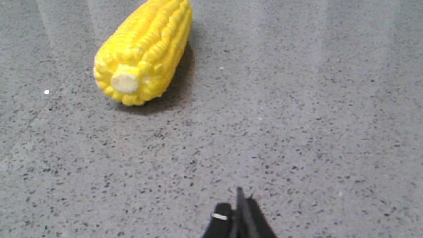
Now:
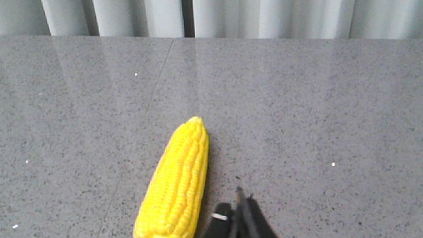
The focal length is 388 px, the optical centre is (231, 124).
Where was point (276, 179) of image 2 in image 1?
[272, 51]
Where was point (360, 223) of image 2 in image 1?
[373, 80]
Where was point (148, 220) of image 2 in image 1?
[112, 48]
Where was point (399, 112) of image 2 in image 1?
[409, 5]
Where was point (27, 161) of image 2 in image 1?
out of view
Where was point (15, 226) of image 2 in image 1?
out of view
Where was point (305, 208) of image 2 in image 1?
[307, 70]
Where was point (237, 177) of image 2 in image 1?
[226, 51]
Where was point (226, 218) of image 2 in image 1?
on the gripper
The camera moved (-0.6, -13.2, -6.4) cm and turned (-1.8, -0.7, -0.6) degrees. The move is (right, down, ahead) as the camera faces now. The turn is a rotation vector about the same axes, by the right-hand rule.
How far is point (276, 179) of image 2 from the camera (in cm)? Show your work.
In image 1: (272, 51)
Lens distortion: small
With the camera's turn undone = (272, 51) rotated by (1.8, 0.7, 0.6) degrees = (278, 39)
Shift in y = 39 − 179 = -140 px
Pixels from centre = 39 − 124 = -85 px
Depth = (focal length × move down − pixels from centre × move ahead) / shift = (388 × (-13.2) − (-85) × (-6.4)) / (-140) = (-5121.6 − 544) / (-140) = -5665.6 / (-140) = 40.5 cm
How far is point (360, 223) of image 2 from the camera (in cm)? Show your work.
In image 1: (373, 80)
Lens distortion: small
With the camera's turn undone = (373, 80) rotated by (1.8, 0.7, 0.6) degrees = (380, 69)
Shift in y = 69 − 223 = -154 px
Pixels from centre = 69 − 124 = -55 px
Depth = (focal length × move down − pixels from centre × move ahead) / shift = (388 × (-13.2) − (-55) × (-6.4)) / (-154) = (-5121.6 − 352) / (-154) = -5473.6 / (-154) = 35.5 cm
